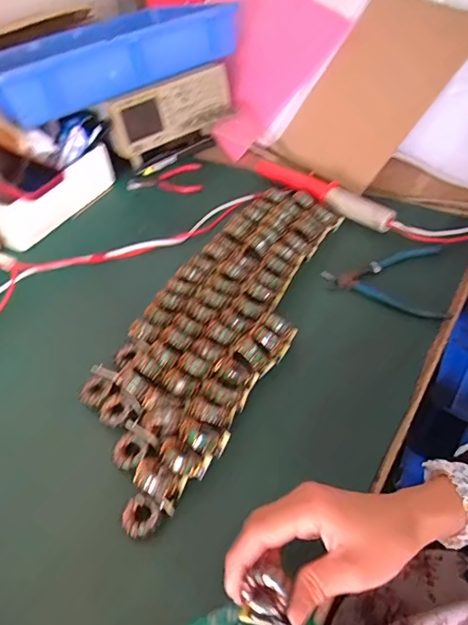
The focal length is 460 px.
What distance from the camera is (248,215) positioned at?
0.628m

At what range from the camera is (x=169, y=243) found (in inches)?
25.35

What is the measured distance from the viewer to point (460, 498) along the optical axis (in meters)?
0.326

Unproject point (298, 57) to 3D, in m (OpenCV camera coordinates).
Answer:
(0.134, -0.534, 0.965)

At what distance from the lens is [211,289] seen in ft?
1.760

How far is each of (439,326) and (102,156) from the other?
56.5 centimetres

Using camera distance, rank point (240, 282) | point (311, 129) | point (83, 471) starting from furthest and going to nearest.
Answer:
point (311, 129)
point (83, 471)
point (240, 282)

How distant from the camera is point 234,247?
0.598 metres

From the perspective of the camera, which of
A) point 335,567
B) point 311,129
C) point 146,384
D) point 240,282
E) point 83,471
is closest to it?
point 335,567

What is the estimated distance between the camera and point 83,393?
473 millimetres

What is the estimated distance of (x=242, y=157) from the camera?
2.454ft

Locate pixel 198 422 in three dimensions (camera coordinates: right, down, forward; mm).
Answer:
(-32, 101, 420)

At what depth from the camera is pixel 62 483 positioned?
0.755 m

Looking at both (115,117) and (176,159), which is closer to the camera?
(115,117)

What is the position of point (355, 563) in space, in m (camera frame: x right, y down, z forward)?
(0.079, 0.163, 0.298)

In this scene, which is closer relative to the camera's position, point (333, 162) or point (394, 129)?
point (394, 129)

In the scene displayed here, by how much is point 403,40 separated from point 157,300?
0.668 meters

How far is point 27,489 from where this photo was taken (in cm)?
73.3

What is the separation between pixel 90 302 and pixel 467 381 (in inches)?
22.54

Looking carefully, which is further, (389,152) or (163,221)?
(389,152)

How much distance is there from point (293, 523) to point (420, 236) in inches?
16.82

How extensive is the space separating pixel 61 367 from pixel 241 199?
1.296ft

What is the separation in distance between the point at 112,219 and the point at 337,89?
29.02 inches
